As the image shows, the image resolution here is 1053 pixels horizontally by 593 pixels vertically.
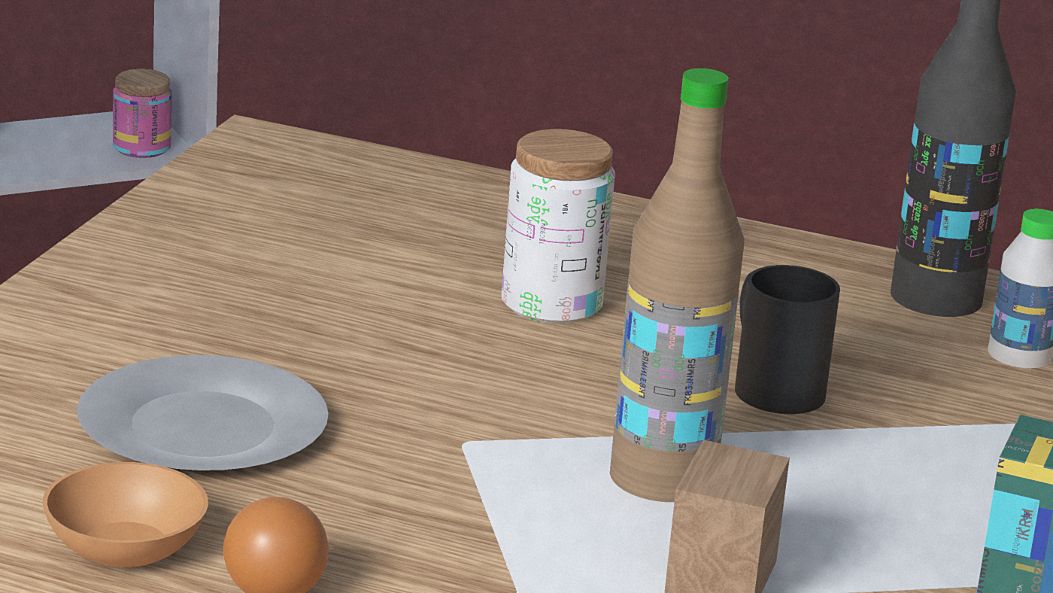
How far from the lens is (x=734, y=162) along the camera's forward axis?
4705 millimetres

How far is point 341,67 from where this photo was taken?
16.393ft

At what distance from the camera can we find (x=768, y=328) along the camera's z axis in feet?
6.535

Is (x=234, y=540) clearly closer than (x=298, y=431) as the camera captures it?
Yes

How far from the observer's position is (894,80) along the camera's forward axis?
16.899 ft

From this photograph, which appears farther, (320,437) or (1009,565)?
(320,437)

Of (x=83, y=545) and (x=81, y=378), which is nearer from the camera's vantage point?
(x=83, y=545)

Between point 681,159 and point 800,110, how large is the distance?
320.3 centimetres

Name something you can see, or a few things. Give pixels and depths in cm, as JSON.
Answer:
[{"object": "block", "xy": [726, 521], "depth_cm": 172.9}, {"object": "bowl", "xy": [125, 512], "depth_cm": 179.5}]

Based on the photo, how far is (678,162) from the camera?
1.803 m

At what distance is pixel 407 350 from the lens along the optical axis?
81.38 inches

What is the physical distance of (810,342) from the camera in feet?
6.540

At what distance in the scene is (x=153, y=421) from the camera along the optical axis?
1.924 meters

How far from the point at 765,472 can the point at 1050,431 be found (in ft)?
0.609

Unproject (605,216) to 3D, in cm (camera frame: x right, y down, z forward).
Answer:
(6.1, -6.2, 210.5)

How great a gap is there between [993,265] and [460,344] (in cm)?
243.5

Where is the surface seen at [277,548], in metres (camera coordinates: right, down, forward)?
(-0.155, 0.157, 1.683)

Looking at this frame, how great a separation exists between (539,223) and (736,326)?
18.6 centimetres
